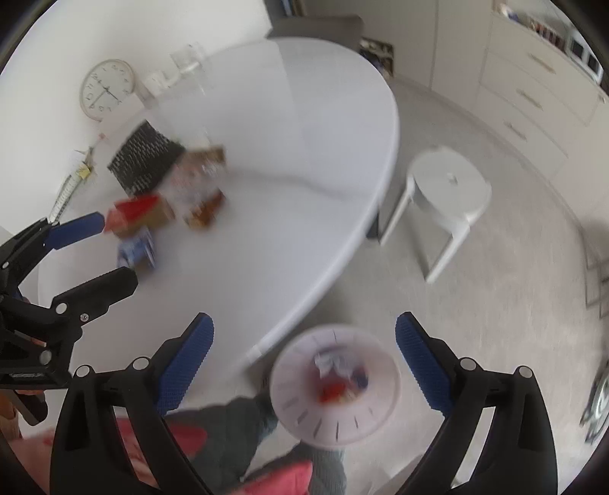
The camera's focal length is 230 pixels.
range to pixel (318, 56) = 455 millimeters
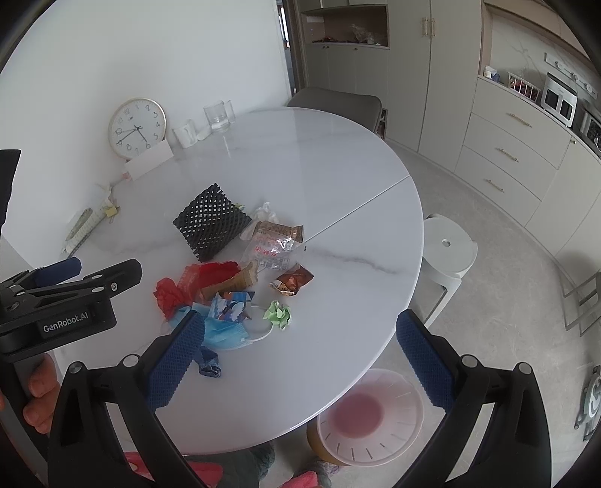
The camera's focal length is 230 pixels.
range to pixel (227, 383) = 285 millimeters
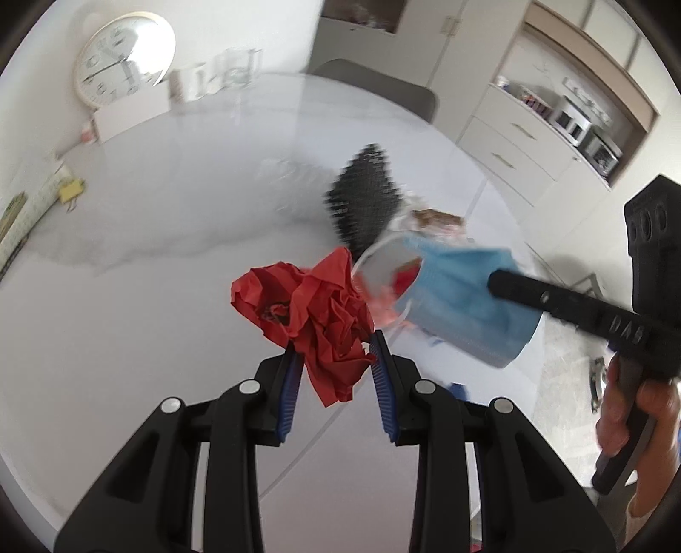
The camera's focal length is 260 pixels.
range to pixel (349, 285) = 96 millimeters
